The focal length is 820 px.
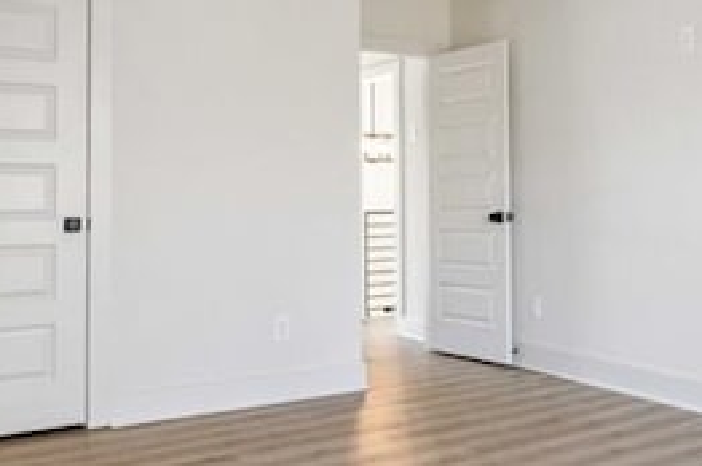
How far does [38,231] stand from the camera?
386cm

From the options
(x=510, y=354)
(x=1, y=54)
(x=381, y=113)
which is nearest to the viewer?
(x=1, y=54)

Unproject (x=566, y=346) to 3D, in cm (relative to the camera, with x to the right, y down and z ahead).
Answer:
(129, 68, 474)

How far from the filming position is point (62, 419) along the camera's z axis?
154 inches

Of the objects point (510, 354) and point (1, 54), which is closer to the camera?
point (1, 54)

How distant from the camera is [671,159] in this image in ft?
13.2

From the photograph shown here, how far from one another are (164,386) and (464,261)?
2.23 meters

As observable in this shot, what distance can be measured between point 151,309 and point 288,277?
0.71m

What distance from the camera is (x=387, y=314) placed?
7.82m

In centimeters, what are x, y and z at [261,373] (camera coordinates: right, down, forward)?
(-44, 72, 431)

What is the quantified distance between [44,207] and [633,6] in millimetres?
3063

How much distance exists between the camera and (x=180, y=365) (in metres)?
4.13

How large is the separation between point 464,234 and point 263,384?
1.83 m

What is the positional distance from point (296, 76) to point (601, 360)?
7.47ft

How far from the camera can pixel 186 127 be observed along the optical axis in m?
4.15

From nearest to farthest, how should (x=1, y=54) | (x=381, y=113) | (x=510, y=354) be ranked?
1. (x=1, y=54)
2. (x=510, y=354)
3. (x=381, y=113)

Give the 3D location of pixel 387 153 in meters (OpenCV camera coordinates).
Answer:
(0.40, -0.77, 8.16)

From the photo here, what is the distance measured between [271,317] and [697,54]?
252cm

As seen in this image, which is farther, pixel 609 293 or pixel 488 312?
pixel 488 312

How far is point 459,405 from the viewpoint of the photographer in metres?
4.14

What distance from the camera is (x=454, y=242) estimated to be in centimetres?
557

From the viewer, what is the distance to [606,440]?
3.41m
